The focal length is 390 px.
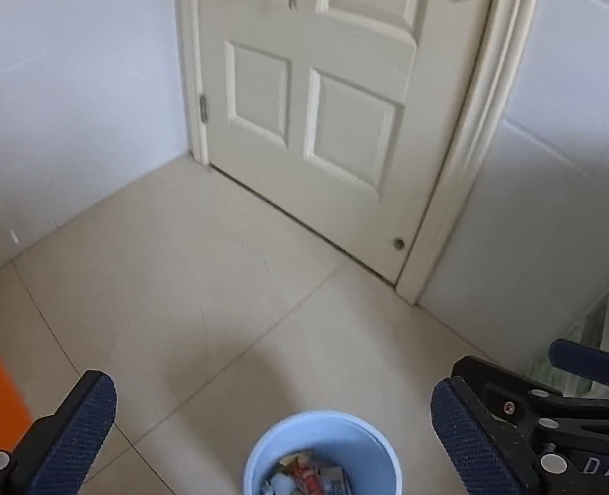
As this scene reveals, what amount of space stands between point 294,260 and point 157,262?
0.364 m

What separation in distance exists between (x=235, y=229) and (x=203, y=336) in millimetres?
327

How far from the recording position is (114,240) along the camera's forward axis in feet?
3.363

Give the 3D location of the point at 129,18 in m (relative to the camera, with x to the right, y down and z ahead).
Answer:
(-0.414, -0.570, 0.794)

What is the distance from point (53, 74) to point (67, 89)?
0.061 m

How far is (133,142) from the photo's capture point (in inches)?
41.76

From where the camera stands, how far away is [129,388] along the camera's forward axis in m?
0.780

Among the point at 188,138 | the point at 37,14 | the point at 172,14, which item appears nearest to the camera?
the point at 37,14

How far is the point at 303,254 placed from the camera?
1.060 meters

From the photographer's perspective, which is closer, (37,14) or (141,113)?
(37,14)

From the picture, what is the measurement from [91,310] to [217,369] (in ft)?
1.185

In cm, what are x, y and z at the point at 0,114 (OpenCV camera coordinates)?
(-70.1, -32.3, 69.4)

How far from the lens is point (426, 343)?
942mm

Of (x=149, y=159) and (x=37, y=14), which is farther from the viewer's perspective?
(x=149, y=159)

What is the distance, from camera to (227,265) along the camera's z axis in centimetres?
101.8

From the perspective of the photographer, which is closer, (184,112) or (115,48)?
(115,48)

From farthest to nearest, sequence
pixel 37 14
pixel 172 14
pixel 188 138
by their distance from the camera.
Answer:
pixel 188 138 → pixel 172 14 → pixel 37 14

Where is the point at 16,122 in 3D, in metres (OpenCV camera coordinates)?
(-0.684, -0.309, 0.742)

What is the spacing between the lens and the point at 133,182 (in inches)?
45.64

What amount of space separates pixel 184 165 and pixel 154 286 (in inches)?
17.79

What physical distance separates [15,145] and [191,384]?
73.1 cm

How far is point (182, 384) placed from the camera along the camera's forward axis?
0.811m

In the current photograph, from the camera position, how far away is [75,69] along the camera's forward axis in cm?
77.9
